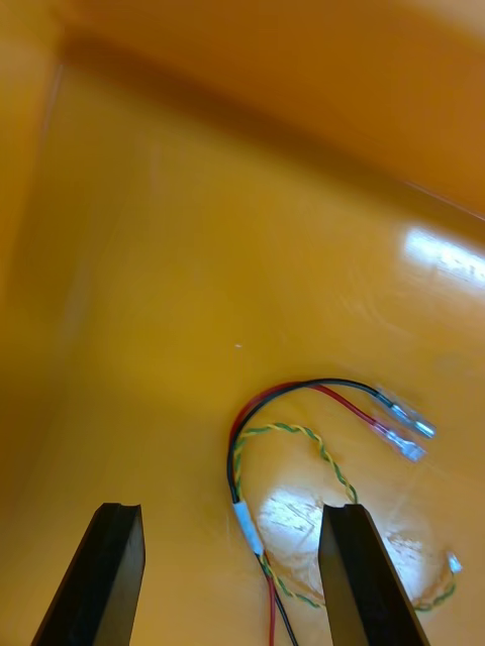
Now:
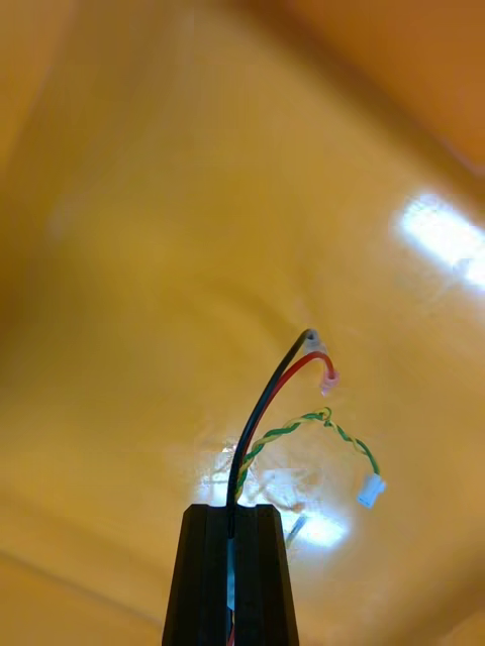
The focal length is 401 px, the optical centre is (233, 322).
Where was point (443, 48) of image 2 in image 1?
[433, 116]
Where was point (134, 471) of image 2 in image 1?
[187, 612]
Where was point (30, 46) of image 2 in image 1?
[0, 209]
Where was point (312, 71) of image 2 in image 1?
[297, 168]
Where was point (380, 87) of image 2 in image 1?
[374, 168]
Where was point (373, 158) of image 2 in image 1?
[383, 241]
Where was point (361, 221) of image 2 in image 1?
[384, 308]
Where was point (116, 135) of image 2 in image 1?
[102, 275]
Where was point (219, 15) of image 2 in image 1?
[186, 136]
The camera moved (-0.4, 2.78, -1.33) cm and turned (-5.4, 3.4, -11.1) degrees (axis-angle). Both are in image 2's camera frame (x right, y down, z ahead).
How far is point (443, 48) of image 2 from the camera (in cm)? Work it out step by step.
Match in image 1: (433, 116)
Lens distortion: small
Without the rotation = (433, 116) rotated by (5.4, -3.4, 11.1) degrees = (453, 115)
Parallax in y = 115 - 48 = 67 px
Pixels from centre = 115 - 322 = -207 px
Depth = (focal length * move down - pixels from centre * move ahead) / parallax = (401 * 2.78 - (-207) * (-1.33)) / 67 = (1114.78 - 275.31) / 67 = 839.47 / 67 = 12.5 cm
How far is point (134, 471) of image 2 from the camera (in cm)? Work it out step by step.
Match in image 1: (187, 612)
Lens distortion: small
Without the rotation = (187, 612) rotated by (5.4, -3.4, 11.1) degrees = (117, 546)
Parallax in y = 546 - 471 = 75 px
Pixels from centre = 546 - 322 = 224 px
Depth = (focal length * move down - pixels from centre * move ahead) / parallax = (401 * 2.78 - 224 * (-1.33)) / 75 = (1114.78 - (-297.92)) / 75 = 1412.7 / 75 = 18.8 cm
